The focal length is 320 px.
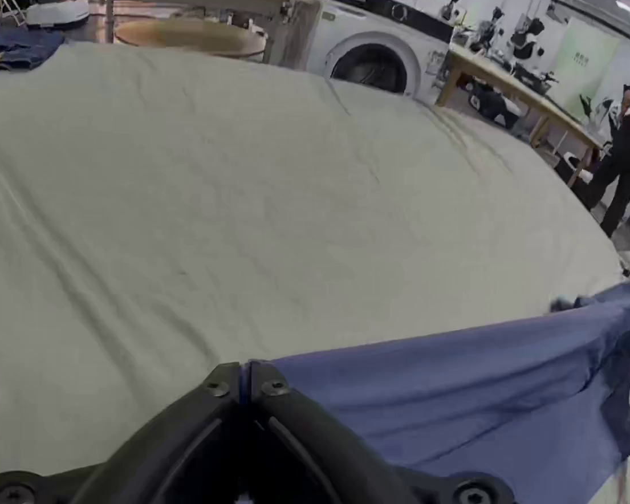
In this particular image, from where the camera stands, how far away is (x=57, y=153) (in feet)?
0.990

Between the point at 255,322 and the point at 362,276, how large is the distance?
0.446 ft

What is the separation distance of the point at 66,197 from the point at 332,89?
67.6cm

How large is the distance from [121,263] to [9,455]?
0.191m

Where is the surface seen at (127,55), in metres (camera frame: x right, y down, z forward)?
(-0.418, -0.463, 0.570)

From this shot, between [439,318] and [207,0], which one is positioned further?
[207,0]

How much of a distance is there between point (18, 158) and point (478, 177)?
82.7 cm

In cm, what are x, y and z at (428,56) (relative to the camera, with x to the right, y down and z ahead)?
(52.6, -80.1, 118.3)

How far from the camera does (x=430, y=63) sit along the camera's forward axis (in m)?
1.211

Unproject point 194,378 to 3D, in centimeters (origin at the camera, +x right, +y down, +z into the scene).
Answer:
(-8.6, 9.7, 22.1)

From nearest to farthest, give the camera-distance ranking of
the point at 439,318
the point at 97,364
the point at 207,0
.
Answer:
1. the point at 97,364
2. the point at 439,318
3. the point at 207,0

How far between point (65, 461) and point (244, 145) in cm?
43.1

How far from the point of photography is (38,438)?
142mm

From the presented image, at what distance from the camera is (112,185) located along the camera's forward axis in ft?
1.001

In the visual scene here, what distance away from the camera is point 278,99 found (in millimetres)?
601

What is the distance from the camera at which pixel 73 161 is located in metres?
0.304

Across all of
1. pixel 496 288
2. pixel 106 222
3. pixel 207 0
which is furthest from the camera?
pixel 207 0

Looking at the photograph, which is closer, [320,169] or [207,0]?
[320,169]

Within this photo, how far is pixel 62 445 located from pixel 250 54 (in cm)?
148.4

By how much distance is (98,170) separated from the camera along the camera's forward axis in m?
0.311

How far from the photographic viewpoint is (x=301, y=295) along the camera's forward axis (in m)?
0.310

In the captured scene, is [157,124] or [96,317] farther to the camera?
[157,124]

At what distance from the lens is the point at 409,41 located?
1122 millimetres
